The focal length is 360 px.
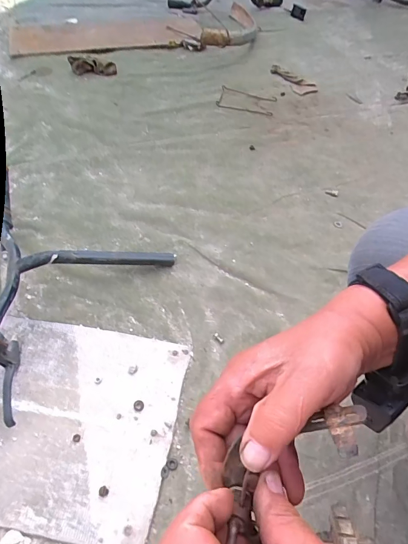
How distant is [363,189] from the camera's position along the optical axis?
0.898m

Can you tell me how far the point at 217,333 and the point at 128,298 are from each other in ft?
0.594

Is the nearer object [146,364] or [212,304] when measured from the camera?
[146,364]

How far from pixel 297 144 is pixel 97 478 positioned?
3.087 ft

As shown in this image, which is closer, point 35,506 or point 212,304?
point 35,506

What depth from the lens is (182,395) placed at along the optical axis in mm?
587

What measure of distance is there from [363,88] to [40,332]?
1.186 metres

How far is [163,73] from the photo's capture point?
1.188 m

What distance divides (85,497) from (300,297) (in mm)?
474

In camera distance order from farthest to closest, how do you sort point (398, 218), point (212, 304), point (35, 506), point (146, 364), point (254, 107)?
point (254, 107)
point (212, 304)
point (146, 364)
point (35, 506)
point (398, 218)

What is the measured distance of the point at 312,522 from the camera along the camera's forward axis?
485 millimetres

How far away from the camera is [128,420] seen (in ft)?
1.814

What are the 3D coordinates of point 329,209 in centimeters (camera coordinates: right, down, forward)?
(29.5, -14.5, 84.9)

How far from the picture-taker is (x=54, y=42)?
1300 mm

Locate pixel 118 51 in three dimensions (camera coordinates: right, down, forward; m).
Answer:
(-0.272, -0.705, 1.157)

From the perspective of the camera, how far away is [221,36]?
1.199m

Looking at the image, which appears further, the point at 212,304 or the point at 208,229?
the point at 208,229

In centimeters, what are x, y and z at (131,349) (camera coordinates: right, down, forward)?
(-12.4, 13.3, 61.7)

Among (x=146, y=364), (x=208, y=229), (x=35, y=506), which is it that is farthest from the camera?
(x=208, y=229)

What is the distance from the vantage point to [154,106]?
42.86 inches

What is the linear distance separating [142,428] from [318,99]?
3.537ft

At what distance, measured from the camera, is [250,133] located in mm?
1026

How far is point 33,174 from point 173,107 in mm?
464
